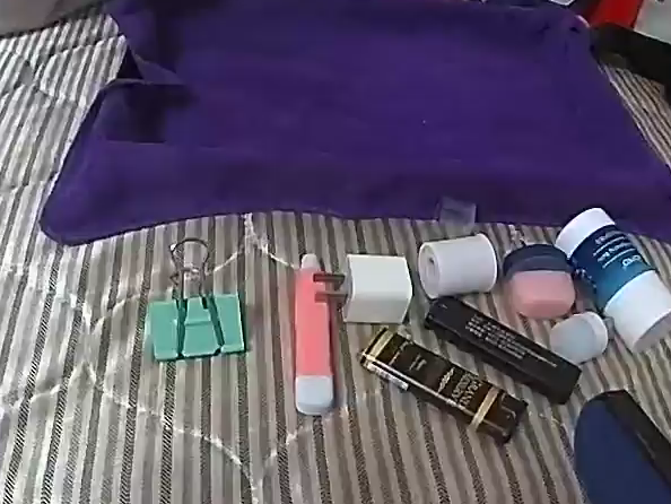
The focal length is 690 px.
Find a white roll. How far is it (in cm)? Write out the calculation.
Location: (458, 263)
Opposite edges: (417, 271), (497, 261)
Size in pixels = √((497 − 417)² + (271 − 261)²) = 81 px
Actual size ≈ 4.0 cm
Distance from the camera = focal length × actual size ÷ size in pixels = 690 × 4.0 ÷ 81 = 34.1 cm
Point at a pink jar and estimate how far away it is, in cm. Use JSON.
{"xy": [539, 286], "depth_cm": 33.1}
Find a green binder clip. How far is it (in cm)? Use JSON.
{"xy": [198, 323], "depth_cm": 30.4}
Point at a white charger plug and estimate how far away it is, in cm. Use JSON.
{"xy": [375, 289], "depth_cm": 31.4}
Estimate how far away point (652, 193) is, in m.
0.371
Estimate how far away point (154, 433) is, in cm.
27.5
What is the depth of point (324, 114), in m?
0.441
